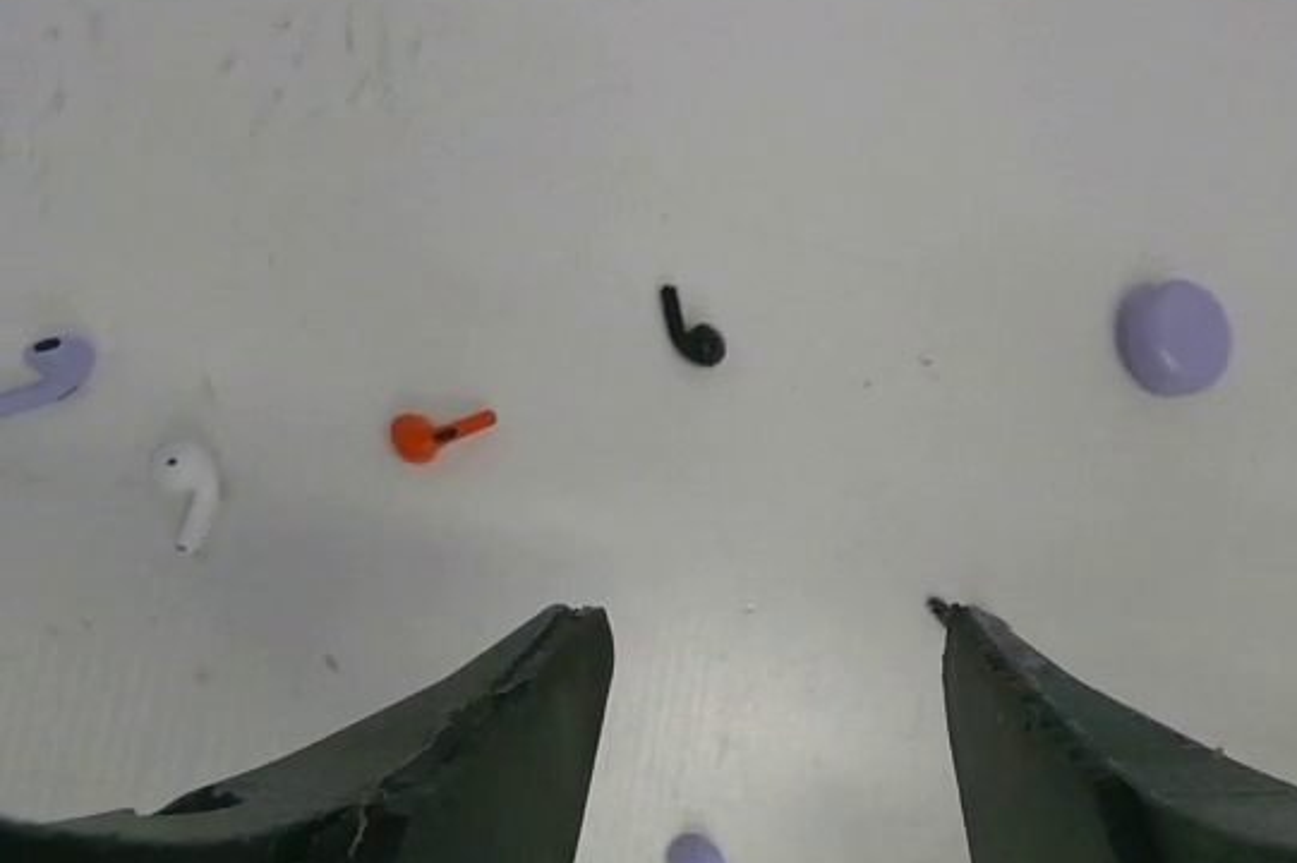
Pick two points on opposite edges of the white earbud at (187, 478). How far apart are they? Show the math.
Physical span: about 2.8 cm
Endpoints: (177, 445), (206, 536)
Apparent span = sqrt((206 - 177)^2 + (536 - 445)^2) = 96 px
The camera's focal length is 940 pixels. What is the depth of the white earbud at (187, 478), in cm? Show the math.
Distance from the camera = focal length * physical span / apparent span = 940 * 2.8 / 96 = 27.4 cm
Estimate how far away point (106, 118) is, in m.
0.279
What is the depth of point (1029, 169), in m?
0.395
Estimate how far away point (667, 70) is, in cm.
34.3
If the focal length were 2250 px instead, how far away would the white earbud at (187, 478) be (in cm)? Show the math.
Distance from the camera = focal length * physical span / apparent span = 2250 * 2.8 / 96 = 65.6 cm
